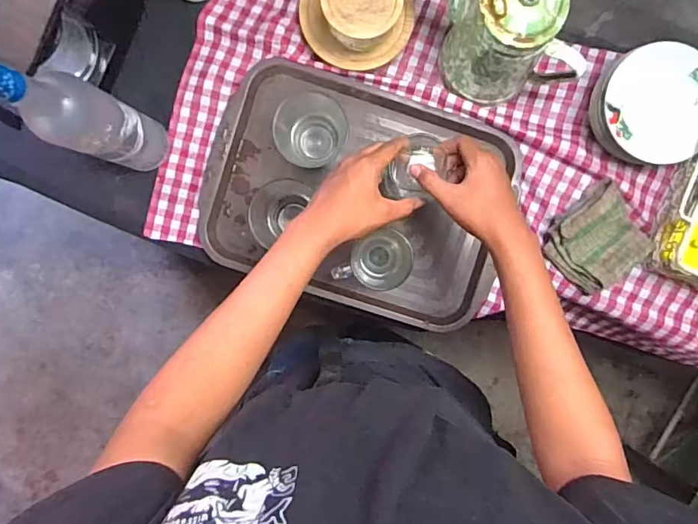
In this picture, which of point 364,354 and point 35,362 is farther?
point 35,362

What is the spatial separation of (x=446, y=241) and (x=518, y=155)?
0.529 ft

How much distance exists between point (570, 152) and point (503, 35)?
219 millimetres

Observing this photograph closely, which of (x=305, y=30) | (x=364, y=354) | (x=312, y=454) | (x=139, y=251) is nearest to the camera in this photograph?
(x=312, y=454)

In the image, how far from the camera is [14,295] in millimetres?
1477

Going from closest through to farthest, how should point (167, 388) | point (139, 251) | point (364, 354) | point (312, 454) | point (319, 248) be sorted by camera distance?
point (312, 454) < point (167, 388) < point (319, 248) < point (364, 354) < point (139, 251)

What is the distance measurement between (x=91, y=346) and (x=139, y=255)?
11.87 inches

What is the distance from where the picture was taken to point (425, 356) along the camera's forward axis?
65.9cm

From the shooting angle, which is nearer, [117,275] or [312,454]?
[312,454]

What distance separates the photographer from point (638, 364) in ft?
4.887

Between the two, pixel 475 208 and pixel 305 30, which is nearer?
pixel 475 208

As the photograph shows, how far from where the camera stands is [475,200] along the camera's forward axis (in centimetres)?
50.3

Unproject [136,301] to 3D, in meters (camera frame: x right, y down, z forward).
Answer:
(-0.622, 0.116, 1.500)

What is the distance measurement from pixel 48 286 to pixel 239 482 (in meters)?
1.397

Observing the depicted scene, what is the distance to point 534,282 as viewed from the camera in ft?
1.587

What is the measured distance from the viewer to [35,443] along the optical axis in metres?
1.507

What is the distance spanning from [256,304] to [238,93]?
1.302ft

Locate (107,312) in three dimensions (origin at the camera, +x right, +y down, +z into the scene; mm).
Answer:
(-698, 146, 1488)

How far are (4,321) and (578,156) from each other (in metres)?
1.560

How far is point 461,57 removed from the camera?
25.23 inches

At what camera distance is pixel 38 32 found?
1.867 feet

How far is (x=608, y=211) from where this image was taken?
0.669 metres

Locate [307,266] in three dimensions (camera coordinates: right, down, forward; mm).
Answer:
(-40, 4, 491)
